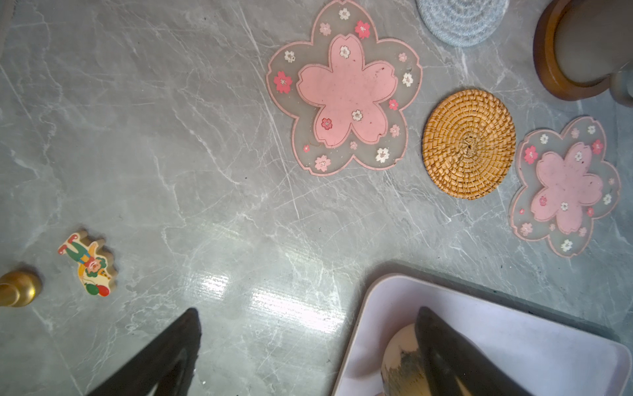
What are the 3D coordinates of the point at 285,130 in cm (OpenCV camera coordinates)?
(-2.3, -5.8, 21.4)

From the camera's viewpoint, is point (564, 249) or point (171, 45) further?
point (564, 249)

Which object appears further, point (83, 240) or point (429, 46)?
point (429, 46)

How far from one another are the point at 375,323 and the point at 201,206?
0.214 meters

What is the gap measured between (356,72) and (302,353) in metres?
0.277

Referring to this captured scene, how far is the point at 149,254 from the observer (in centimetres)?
20.7

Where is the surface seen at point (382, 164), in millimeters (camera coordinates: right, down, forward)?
(75, -29, 229)

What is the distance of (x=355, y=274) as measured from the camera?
0.237 meters

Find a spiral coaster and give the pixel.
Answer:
(462, 20)

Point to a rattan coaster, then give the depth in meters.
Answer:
(469, 144), 0.236 meters

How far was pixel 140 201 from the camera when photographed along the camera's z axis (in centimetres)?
20.2

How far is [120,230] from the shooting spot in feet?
0.664

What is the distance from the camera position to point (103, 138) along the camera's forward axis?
0.636ft

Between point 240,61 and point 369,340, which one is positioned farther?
point 369,340

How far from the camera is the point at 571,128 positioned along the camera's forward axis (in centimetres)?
25.5

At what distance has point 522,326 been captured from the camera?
0.268m

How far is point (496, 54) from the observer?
237 millimetres

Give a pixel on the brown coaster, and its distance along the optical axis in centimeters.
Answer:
(548, 68), 23.6 centimeters

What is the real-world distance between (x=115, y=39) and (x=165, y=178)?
116mm

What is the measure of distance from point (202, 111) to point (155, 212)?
0.097m
